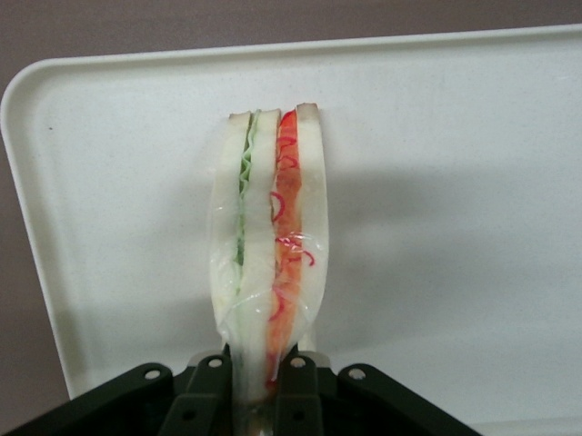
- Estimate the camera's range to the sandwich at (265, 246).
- 134 millimetres, roughly.
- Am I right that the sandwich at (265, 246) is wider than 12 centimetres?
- no
